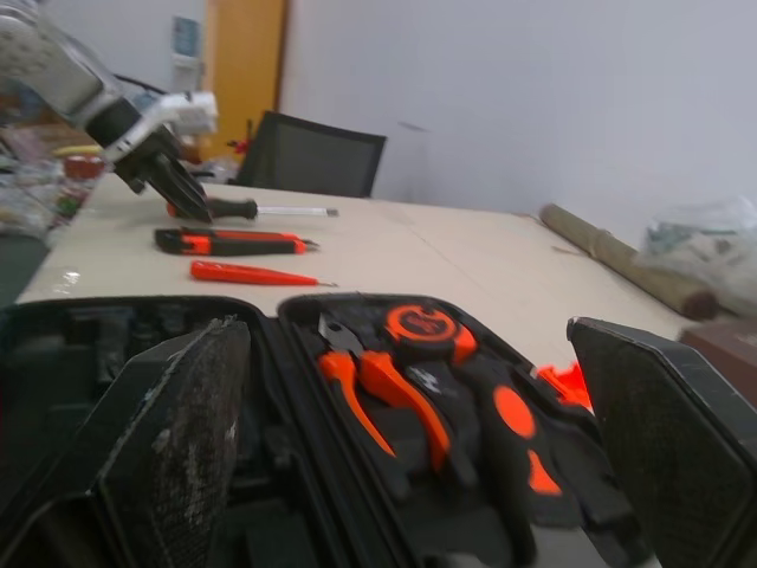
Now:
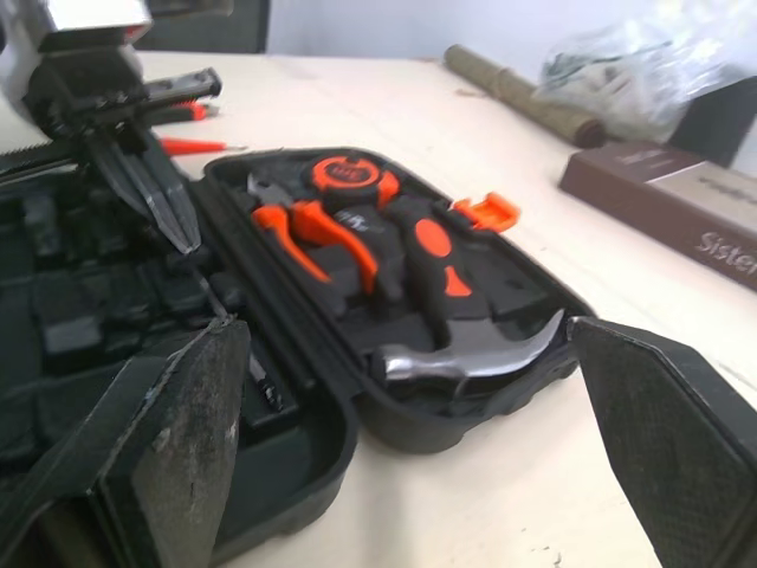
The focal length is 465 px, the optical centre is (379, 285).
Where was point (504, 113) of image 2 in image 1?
[601, 273]
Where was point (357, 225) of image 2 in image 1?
[429, 385]
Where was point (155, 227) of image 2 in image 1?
hidden
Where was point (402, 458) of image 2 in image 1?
out of view
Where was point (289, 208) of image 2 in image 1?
[357, 358]
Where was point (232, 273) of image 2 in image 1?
[287, 430]
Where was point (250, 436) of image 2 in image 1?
out of view
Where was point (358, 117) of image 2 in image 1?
[448, 265]
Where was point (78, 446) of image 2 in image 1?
on the gripper
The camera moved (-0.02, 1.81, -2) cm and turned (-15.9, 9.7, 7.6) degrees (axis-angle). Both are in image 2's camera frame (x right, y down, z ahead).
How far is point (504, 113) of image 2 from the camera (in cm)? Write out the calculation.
Same point in image 1: (601, 273)
Lens distortion: small
With the camera's turn undone = (601, 273) rotated by (15.9, -9.7, -7.6) degrees = (508, 120)
Parallax in y = 120 - 113 = 7 px, too small to triangulate
Estimated depth ≈ 63.2 cm
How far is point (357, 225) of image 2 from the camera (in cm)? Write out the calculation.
Same point in image 1: (429, 385)
Lens distortion: small
With the camera's turn undone = (429, 385) rotated by (15.9, -9.7, -7.6) degrees = (354, 252)
Parallax in y = 252 - 225 = 27 px
Pixels from centre = 252 - 285 = -33 px
Depth = (focal length · move down - pixels from centre · move ahead) / parallax = (465 · 1.81 - (-33) · (-2)) / 27 = (841.65 - 66) / 27 = 775.65 / 27 = 28.7 cm
